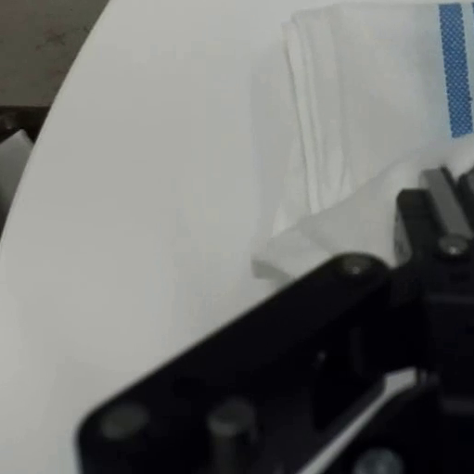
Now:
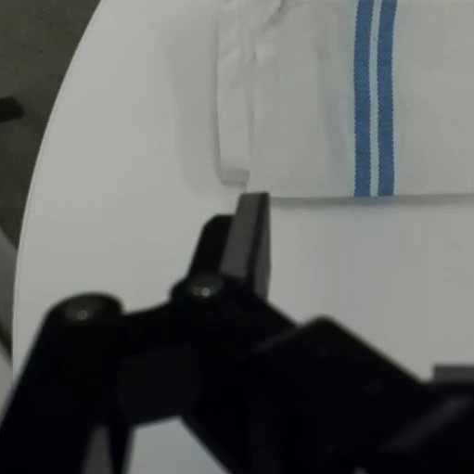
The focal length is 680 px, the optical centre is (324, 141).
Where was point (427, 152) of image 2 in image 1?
out of view
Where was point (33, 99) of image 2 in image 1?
hidden
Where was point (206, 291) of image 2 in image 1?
on the gripper
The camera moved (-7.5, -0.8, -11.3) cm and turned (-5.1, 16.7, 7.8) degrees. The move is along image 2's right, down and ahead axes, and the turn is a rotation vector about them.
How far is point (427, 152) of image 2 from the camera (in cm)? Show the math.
Same point in image 1: out of view, so can't triangulate
Depth by eye ≈ 43.5 cm
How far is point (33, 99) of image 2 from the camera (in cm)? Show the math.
Same point in image 1: hidden, so can't triangulate
Depth by eye ≈ 114.1 cm
